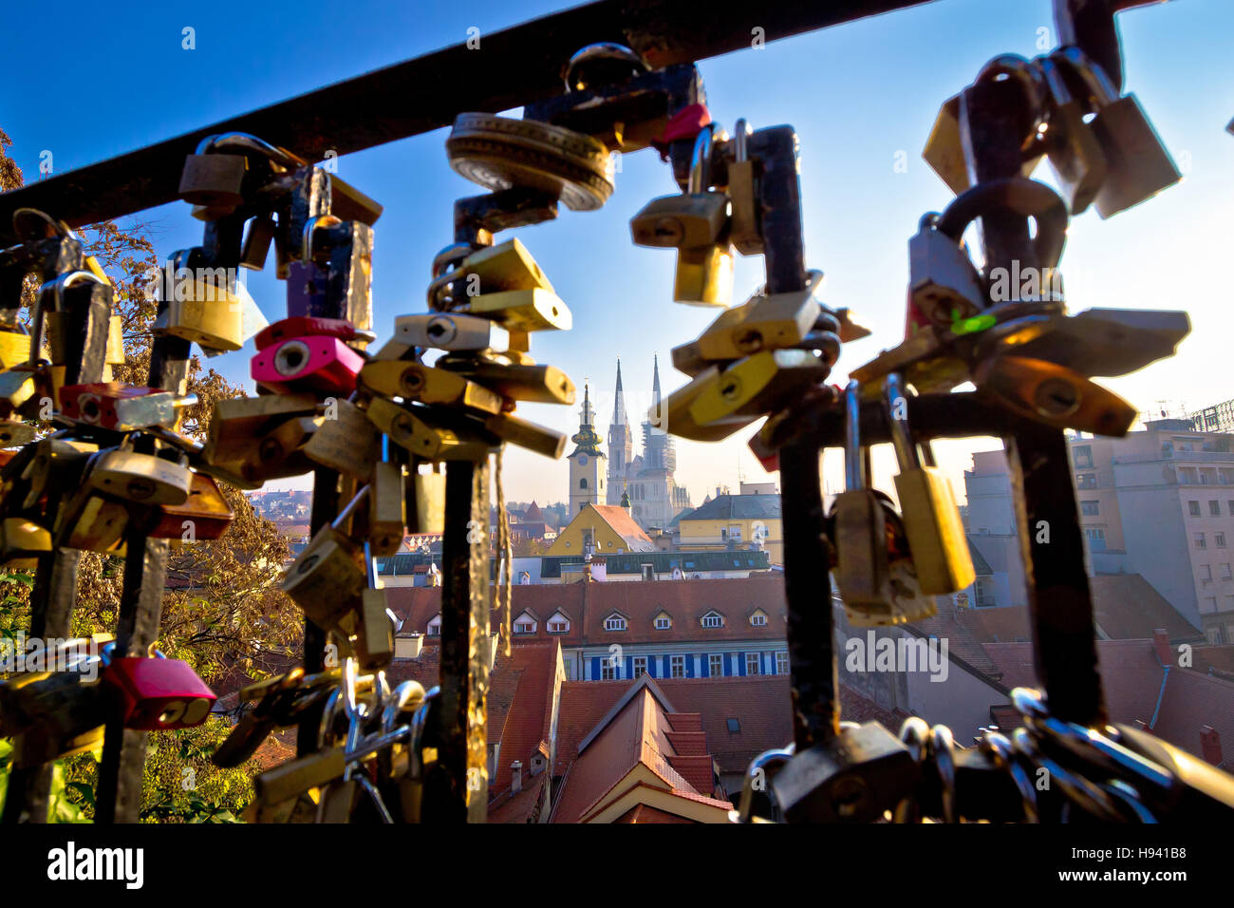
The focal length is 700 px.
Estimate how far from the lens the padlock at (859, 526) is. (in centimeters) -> Somewhere near 22.9 cm.
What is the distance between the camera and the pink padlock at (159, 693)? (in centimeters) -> Somewhere near 24.9 cm.
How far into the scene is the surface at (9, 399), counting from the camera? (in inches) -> Somewhere near 10.5 in.
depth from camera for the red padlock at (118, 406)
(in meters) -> Its depth is about 0.253 m.
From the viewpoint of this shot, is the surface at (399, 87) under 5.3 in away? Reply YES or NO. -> NO.
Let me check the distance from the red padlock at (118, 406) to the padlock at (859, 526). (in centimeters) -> Around 26.3 cm, point to point.
